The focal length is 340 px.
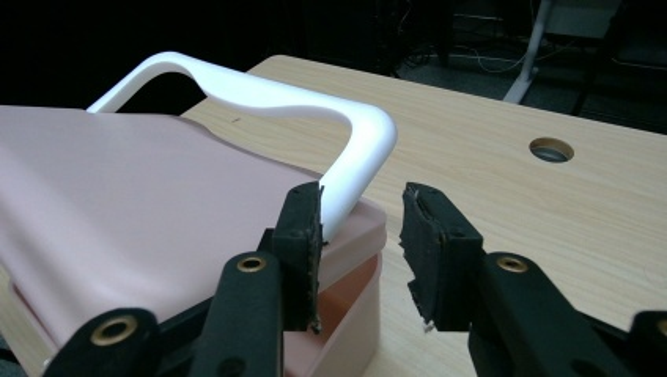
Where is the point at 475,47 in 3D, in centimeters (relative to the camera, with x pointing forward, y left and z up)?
(190.5, -80.7, 79.5)

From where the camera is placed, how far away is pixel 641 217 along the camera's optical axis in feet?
1.12

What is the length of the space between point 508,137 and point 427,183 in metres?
0.14

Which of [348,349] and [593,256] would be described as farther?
[593,256]

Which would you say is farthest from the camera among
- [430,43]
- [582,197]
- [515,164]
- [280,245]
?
[430,43]

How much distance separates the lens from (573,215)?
1.161 feet

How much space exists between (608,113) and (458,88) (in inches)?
23.90

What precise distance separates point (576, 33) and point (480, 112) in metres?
1.26

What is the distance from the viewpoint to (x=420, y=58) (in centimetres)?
190.3

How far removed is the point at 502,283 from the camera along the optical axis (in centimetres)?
6.5

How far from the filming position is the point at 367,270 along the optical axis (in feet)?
0.76

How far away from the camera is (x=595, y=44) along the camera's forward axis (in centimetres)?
163.3

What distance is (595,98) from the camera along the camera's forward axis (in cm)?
145.3

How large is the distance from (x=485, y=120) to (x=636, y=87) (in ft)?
4.99

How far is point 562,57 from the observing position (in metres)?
1.71

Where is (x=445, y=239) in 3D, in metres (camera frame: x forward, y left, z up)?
(0.074, -0.025, -0.011)

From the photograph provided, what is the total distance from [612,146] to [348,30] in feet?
4.39

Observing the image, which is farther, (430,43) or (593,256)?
(430,43)

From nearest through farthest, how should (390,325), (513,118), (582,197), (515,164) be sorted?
(390,325) < (582,197) < (515,164) < (513,118)

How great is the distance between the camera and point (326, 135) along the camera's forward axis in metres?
0.50

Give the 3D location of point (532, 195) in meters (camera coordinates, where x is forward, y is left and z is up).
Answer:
(0.379, -0.223, -0.007)

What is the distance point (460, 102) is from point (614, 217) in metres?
0.25

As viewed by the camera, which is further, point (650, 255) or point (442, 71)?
point (442, 71)
